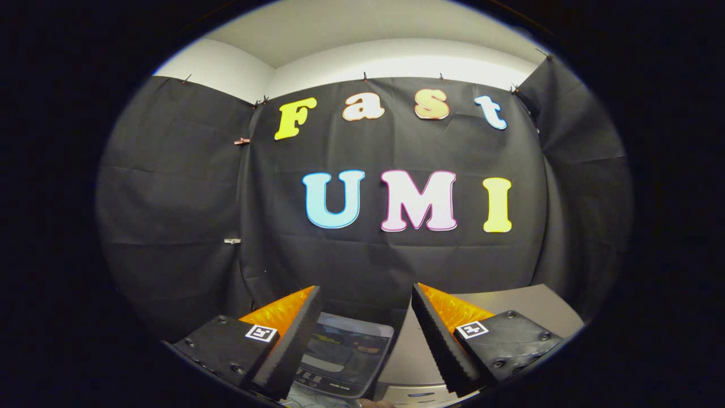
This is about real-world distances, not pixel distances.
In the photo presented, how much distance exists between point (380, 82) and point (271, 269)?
4.853ft

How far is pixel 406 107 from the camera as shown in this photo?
857mm

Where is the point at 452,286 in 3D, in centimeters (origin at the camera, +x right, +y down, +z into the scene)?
(40.4, 40.8, 75.2)

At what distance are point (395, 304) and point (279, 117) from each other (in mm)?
1474

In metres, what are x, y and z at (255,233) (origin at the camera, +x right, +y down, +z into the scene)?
(-0.676, 0.148, 0.966)

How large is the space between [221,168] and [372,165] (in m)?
0.940

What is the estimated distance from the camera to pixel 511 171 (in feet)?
2.355

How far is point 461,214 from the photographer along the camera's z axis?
0.775 metres

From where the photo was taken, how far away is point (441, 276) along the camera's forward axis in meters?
0.768

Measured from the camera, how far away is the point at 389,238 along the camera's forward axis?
830 millimetres

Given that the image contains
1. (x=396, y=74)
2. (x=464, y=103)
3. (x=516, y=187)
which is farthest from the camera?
(x=396, y=74)

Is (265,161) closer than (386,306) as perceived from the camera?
No

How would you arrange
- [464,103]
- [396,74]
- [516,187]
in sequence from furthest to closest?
[396,74]
[464,103]
[516,187]

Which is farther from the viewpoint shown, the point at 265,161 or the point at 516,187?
the point at 265,161

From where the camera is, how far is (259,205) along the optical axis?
972mm

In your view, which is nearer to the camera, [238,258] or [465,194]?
[465,194]

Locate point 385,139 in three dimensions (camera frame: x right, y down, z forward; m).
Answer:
(0.091, -0.420, 0.869)

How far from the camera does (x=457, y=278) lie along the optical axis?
0.751 meters

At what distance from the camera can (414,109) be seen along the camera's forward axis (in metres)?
0.847

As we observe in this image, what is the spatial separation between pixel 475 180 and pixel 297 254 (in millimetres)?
997

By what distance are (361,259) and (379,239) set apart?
0.448ft

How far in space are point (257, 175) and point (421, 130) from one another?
991 millimetres

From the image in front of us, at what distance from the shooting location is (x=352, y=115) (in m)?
0.913
